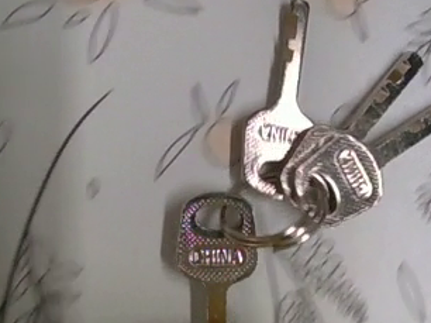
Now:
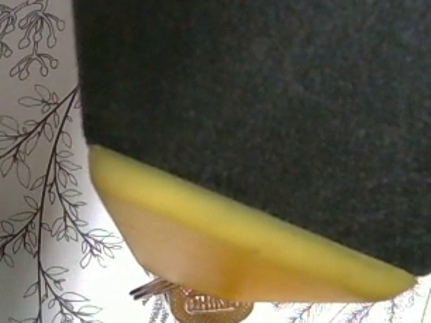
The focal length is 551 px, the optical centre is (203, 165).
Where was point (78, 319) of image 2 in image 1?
out of view
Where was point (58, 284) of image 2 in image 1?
out of view
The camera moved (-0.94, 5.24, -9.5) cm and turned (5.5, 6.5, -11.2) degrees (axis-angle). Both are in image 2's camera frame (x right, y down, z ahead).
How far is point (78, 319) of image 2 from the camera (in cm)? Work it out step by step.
Match in image 1: out of view, so can't triangulate
Estimated depth ~ 17.5 cm
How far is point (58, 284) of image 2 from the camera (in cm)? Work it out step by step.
Match in image 1: out of view, so can't triangulate
Estimated depth ~ 17.6 cm
